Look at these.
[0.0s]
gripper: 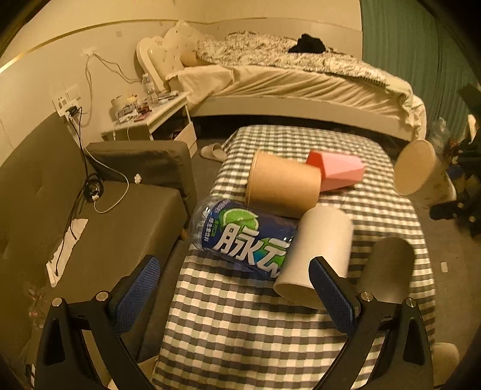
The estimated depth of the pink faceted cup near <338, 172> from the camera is 0.245 meters.
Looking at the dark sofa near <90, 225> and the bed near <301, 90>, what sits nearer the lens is the dark sofa.
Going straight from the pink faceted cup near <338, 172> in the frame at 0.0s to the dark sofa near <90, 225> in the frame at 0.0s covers 0.798 meters.
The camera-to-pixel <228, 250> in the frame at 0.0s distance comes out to 0.186 meters.
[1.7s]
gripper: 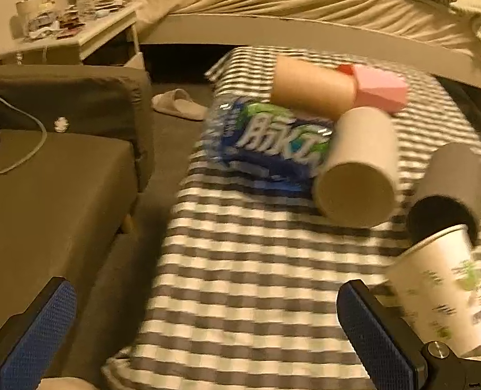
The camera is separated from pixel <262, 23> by 1.185 meters.
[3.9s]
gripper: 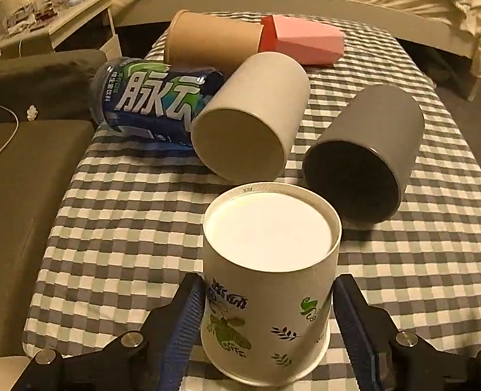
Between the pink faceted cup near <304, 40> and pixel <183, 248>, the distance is 0.264 meters.
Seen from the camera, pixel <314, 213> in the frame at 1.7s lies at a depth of 0.284 meters.
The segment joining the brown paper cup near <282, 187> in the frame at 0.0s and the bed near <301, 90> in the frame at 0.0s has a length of 1.072 meters.
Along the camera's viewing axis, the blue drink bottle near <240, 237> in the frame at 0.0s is 0.180 meters out.
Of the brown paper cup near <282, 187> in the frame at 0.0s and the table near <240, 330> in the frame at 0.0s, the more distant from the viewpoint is the brown paper cup.
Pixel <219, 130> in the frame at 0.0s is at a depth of 1.483 meters.
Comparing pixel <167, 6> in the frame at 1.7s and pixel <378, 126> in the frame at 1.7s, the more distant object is pixel <167, 6> in the frame at 1.7s.
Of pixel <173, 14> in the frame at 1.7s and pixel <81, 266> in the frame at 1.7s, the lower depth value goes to pixel <81, 266> in the frame at 1.7s.
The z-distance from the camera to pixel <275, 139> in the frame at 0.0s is 0.401 meters.
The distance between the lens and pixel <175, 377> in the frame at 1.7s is 0.181 meters.
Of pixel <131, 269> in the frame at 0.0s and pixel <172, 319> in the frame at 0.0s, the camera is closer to pixel <172, 319> in the frame at 0.0s.
